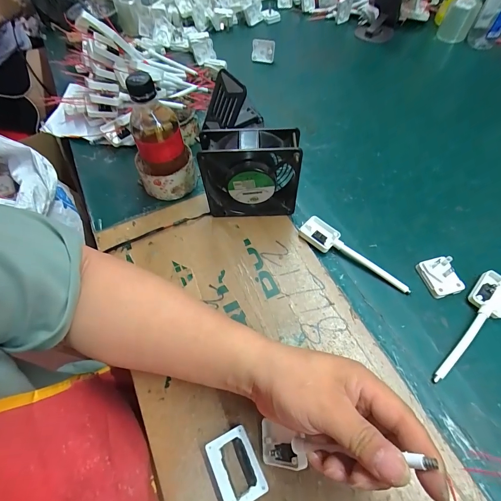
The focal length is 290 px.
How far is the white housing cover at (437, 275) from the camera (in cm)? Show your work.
Edge pixels: (431, 258), (448, 295)
Real size ≈ 5.1 cm
Size in pixels = √((448 − 431)² + (295 − 258)²) = 41 px
Depth = focal length × real size / size in pixels = 290 × 5.1 / 41 = 36.1 cm
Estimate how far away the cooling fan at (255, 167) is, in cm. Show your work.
Edge pixels: (197, 160), (302, 160)
Real size ≈ 13.8 cm
Size in pixels = 302 − 197 = 105 px
Depth = focal length × real size / size in pixels = 290 × 13.8 / 105 = 38.1 cm
